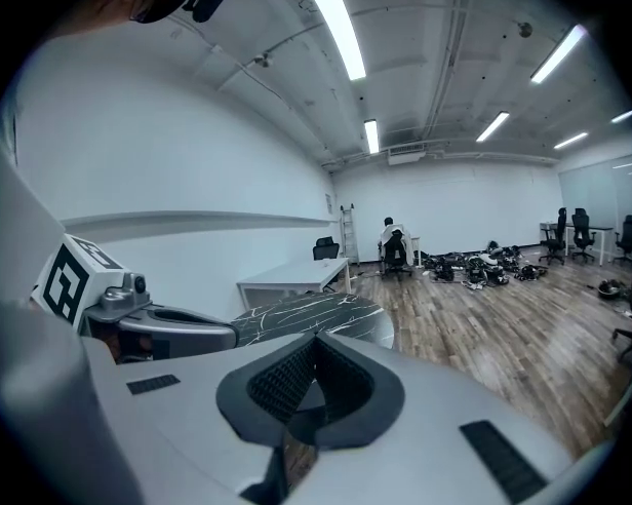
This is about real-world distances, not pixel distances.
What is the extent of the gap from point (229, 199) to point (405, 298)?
261.9 centimetres

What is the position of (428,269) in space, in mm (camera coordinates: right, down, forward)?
(2538, 378, 3032)

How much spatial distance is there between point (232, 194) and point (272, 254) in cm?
95.3

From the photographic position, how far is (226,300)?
4.614 ft

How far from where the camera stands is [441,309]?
1545mm

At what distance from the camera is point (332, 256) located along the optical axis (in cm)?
266.2

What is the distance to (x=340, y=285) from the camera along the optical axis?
296.3 centimetres

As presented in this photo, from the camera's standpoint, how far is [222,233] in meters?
1.441

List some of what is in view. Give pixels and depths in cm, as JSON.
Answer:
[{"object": "table", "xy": [303, 317], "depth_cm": 71.9}]

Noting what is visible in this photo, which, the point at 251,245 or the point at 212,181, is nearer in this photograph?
the point at 212,181

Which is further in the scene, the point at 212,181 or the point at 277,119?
the point at 277,119

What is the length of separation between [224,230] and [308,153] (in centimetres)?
284.1

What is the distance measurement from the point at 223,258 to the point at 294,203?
1561mm

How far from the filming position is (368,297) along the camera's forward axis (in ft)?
7.816

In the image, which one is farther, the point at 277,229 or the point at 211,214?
the point at 277,229

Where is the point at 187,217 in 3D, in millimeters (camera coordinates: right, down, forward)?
(-1124, -312, 1112)

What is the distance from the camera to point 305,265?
6.324 feet

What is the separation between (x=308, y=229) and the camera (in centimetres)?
314.5
